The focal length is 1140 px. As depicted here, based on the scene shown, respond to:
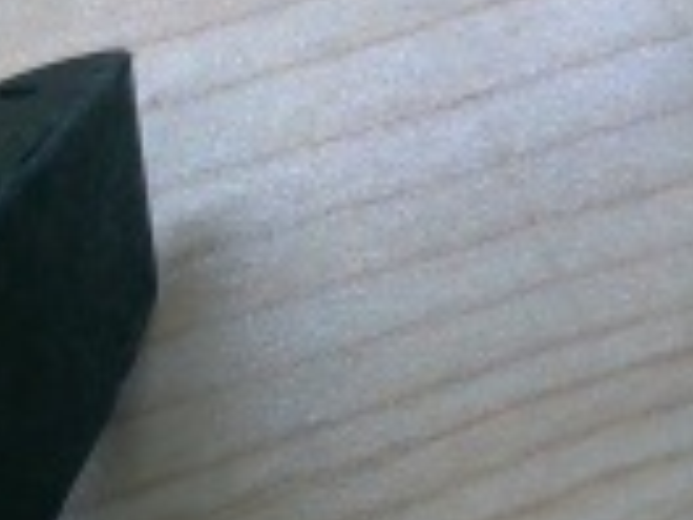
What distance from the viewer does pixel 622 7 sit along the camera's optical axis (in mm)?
111

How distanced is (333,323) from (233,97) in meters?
0.025

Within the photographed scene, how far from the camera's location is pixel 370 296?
0.339ft

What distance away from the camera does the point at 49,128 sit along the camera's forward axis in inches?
3.05

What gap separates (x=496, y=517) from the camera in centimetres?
9.6

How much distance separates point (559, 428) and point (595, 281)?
1.4cm

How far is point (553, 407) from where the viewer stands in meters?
0.098

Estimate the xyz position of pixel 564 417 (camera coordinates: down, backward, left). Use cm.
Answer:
(1.3, -9.8, -1.9)

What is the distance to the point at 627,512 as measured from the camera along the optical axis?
9.5 centimetres

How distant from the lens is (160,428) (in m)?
0.101

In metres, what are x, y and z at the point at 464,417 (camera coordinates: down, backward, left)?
(0.013, -0.099, -0.010)

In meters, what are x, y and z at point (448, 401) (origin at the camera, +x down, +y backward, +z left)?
(0.012, -0.099, -0.009)

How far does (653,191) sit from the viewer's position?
0.341 ft

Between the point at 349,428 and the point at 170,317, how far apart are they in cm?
1.9

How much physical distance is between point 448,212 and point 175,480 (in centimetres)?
3.3

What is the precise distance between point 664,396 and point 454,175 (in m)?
0.028

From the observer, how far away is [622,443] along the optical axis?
0.317 ft
